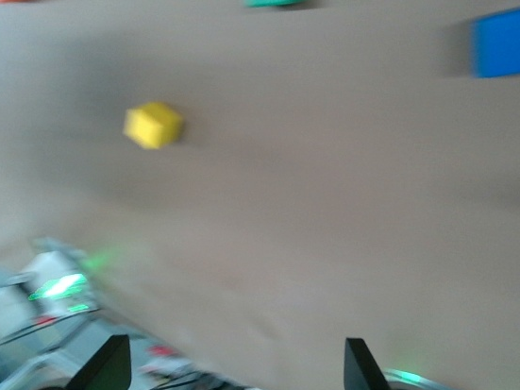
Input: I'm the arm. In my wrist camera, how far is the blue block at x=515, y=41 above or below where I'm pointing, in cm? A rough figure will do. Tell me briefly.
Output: About 19 centimeters up.
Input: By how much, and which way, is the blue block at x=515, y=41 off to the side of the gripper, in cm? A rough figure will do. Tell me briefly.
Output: 22 centimeters to the right, more or less.
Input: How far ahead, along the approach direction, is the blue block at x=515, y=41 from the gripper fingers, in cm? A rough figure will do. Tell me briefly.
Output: The blue block at x=515, y=41 is 16 centimeters ahead.
